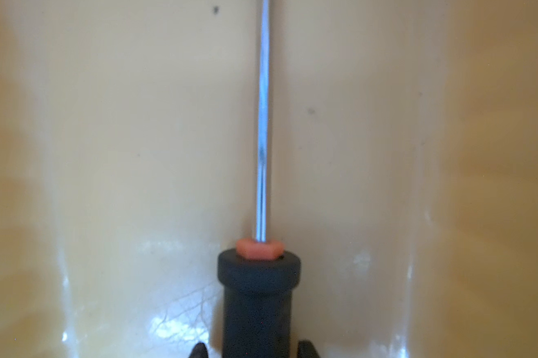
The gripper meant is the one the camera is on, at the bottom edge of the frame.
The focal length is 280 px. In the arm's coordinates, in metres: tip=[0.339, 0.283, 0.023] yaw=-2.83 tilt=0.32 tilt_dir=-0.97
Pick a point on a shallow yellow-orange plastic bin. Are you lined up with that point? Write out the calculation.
Shallow yellow-orange plastic bin: at (63, 63)
Spot straight below the gripper: (256, 350)
Offset right in the image ≈ -0.066 m
Offset up in the image ≈ 0.091 m
Image right, in the arm's axes = (cos(yaw), sin(yaw)) = (cos(-2.83), sin(-2.83)) = (-0.952, -0.307)
Image up, in the arm's axes = (-sin(yaw), cos(yaw)) = (0.307, -0.952)
Move = offset right × image right + offset up × image up = -0.066 × (-0.952, -0.307) + 0.091 × (0.307, -0.952) = (0.091, -0.066) m
Target = tip + move = (0.339, 0.283) + (0.091, -0.066) = (0.430, 0.217) m
Distance to move = √(0.091² + (-0.066)²) = 0.112 m
Lined up (within 0.02 m)? 0.112 ≥ 0.02, so no
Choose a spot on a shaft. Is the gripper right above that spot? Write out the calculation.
Shaft: at (262, 153)
Spot straight below the gripper: (256, 350)
Offset right in the image ≈ 0.001 m
Offset up in the image ≈ 0.063 m
Image right, in the arm's axes = (cos(yaw), sin(yaw)) = (cos(-2.83), sin(-2.83)) = (-0.952, -0.307)
Image up, in the arm's axes = (-sin(yaw), cos(yaw)) = (0.307, -0.952)
Move = offset right × image right + offset up × image up = 0.001 × (-0.952, -0.307) + 0.063 × (0.307, -0.952) = (0.018, -0.060) m
Target = tip + move = (0.339, 0.283) + (0.018, -0.060) = (0.357, 0.223) m
Distance to move = √(0.018² + (-0.060)²) = 0.063 m
Lined up (within 0.02 m)? 0.063 ≥ 0.02, so no
